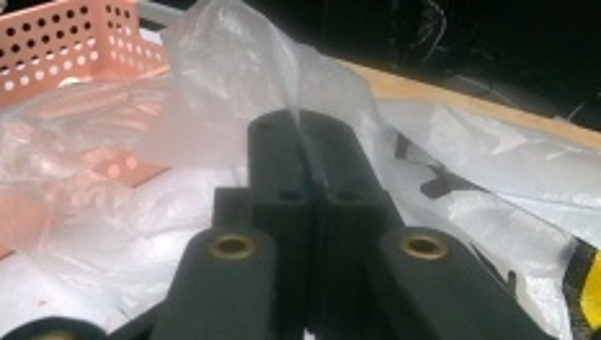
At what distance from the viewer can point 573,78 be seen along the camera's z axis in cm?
177.3

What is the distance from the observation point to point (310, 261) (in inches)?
3.36

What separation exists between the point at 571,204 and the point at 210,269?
0.355 m

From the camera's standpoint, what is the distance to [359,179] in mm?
88

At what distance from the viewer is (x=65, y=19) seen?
0.508m

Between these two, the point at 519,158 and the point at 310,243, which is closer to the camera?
the point at 310,243

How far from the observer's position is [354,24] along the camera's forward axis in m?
1.853

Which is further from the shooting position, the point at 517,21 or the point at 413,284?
the point at 517,21

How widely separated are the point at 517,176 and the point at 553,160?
0.116ft

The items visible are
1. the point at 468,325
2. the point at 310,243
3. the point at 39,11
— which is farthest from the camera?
the point at 39,11

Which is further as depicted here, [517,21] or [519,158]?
[517,21]

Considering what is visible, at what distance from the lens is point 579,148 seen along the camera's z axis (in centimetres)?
43.4

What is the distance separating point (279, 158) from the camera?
97 mm

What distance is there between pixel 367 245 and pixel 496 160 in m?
0.356

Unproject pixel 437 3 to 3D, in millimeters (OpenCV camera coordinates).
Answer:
(484, -596, 2024)

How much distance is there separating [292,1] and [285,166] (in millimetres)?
1704

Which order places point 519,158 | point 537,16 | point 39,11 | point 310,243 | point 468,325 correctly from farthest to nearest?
point 537,16
point 39,11
point 519,158
point 310,243
point 468,325

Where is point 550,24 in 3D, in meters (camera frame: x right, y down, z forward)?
(0.778, -0.459, 1.805)

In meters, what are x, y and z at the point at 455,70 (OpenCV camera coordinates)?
(0.540, -0.352, 2.014)

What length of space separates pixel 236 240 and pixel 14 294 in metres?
0.282

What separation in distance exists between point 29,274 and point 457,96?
40.6cm

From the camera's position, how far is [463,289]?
0.218ft

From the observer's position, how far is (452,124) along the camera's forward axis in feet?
1.484
